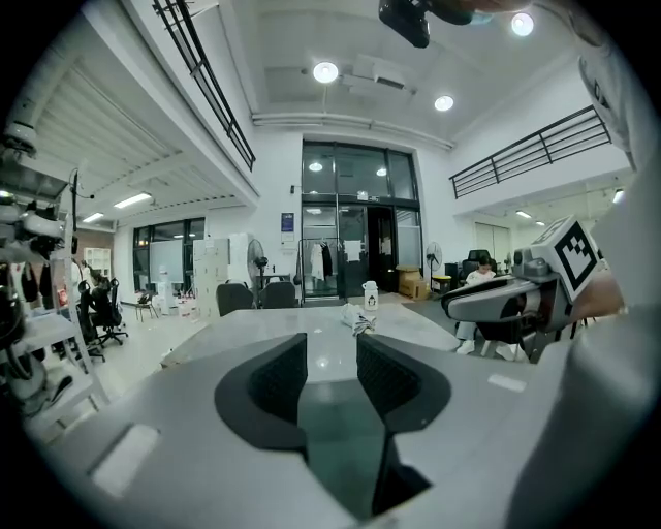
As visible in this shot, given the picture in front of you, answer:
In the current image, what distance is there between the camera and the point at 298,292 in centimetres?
344.6

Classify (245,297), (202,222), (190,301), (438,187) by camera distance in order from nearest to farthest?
(245,297) → (190,301) → (202,222) → (438,187)

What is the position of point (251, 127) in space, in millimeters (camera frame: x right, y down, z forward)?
(-2044, -3343, 2934)

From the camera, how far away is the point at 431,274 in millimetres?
3732

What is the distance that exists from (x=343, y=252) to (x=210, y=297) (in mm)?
3211

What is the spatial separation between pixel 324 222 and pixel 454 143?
16.698 feet

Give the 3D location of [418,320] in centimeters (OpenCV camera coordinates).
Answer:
(44.1, 31.2, 70.9)

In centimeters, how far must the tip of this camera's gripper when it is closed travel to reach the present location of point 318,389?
38.9

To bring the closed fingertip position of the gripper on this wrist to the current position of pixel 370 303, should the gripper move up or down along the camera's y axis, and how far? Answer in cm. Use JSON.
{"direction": "down", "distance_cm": 20.9}

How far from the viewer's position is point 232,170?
2010 mm

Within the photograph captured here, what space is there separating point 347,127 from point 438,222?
3731 millimetres

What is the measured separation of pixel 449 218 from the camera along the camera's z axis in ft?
13.162

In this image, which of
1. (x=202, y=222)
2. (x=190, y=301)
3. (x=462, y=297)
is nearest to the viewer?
(x=462, y=297)

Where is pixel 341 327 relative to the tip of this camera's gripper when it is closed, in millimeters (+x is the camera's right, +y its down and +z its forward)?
(34, 272, 610)

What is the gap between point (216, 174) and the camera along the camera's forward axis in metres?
1.763

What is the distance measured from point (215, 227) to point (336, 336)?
3.901 m

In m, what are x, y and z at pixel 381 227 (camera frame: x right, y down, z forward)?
(1.471, -0.977, 4.516)

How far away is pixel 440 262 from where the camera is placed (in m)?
3.694

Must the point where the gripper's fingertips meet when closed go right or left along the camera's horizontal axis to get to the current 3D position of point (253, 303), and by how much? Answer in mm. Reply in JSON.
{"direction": "left", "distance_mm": 946}

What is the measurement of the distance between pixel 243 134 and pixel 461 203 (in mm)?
5941

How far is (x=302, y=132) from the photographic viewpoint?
341.2cm

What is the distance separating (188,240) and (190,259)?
0.529 m

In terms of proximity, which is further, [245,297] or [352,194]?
[352,194]

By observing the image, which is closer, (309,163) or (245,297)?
(245,297)

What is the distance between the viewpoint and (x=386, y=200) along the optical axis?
13.108 ft

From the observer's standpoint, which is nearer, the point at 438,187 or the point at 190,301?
the point at 190,301

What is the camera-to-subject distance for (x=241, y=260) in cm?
297.6
